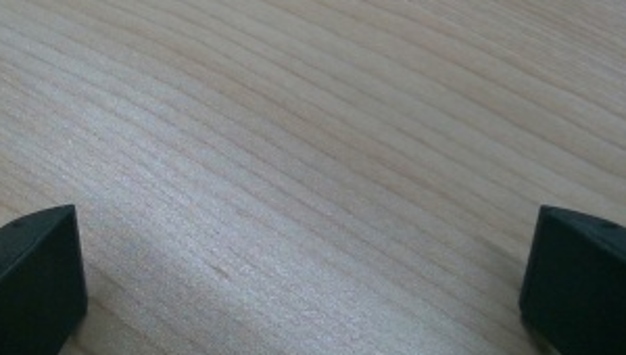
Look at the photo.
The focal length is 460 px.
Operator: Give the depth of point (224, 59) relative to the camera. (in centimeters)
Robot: 12.6 cm
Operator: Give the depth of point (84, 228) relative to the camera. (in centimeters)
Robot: 9.8 cm
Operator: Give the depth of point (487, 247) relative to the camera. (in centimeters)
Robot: 10.6 cm
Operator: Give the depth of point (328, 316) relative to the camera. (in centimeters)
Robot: 9.5 cm
